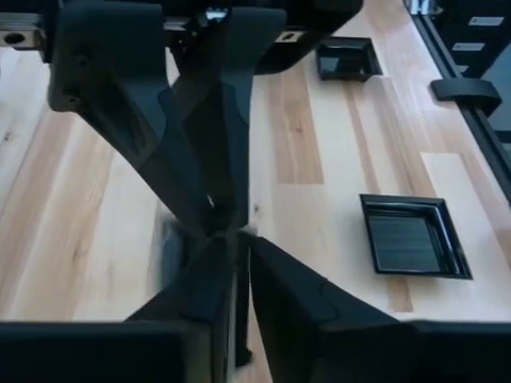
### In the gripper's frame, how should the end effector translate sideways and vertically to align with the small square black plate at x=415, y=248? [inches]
Move the gripper 5.4 inches to the right and 2.5 inches down.

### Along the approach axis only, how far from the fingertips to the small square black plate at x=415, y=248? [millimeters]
Still 120 millimeters.

